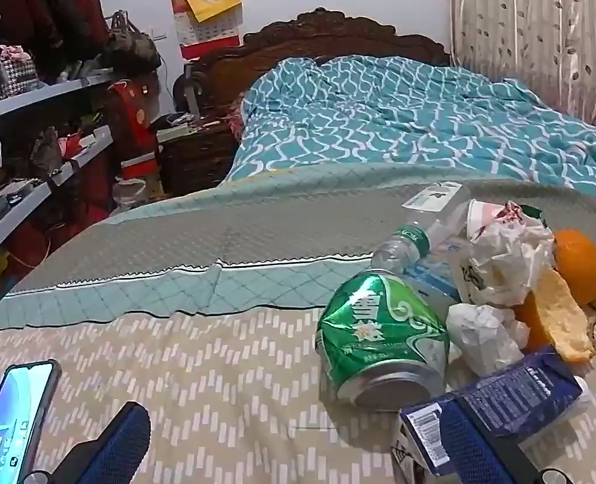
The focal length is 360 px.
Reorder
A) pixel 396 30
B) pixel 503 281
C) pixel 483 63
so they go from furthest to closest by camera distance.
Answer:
pixel 396 30
pixel 483 63
pixel 503 281

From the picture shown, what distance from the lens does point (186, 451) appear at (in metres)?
0.20

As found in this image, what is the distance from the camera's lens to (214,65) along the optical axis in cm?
202.5

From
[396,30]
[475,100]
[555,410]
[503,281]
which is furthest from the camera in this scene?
[396,30]

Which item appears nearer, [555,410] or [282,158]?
[555,410]

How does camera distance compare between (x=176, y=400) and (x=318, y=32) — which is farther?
(x=318, y=32)

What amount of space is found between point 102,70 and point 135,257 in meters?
1.76

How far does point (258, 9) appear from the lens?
1945 millimetres

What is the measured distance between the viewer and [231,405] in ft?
0.77

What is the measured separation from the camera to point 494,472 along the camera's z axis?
0.06 meters

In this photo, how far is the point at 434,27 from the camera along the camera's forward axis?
2.07m

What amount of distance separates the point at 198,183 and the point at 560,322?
1.92m

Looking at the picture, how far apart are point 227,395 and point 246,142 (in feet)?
3.47

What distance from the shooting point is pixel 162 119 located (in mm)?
1965

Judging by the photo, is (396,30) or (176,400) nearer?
(176,400)

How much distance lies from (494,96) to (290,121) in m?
0.98

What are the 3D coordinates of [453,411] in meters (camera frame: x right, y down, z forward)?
(0.045, 0.047, 0.089)

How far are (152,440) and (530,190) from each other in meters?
0.65

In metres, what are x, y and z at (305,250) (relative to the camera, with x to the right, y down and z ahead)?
(0.009, 0.010, 0.422)

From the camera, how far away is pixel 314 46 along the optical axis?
2.04 meters

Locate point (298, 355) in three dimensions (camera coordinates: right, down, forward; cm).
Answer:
(0.1, 8.8, 27.4)

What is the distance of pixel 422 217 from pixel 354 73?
181.2 centimetres

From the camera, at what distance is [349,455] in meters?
0.19
